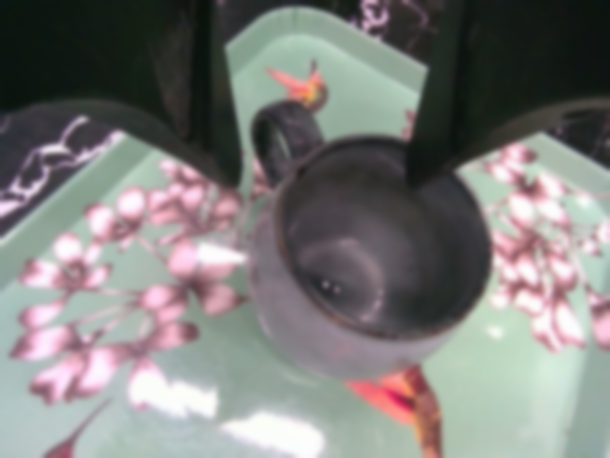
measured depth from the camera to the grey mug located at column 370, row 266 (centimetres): 18.4
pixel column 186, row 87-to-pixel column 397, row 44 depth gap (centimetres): 22.8
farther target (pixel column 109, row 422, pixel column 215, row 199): pixel column 215, row 199
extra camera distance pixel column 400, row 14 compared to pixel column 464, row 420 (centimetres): 13.9
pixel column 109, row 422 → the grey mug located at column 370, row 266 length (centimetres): 14.1
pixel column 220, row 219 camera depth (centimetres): 21.8
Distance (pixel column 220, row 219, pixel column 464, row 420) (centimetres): 17.0
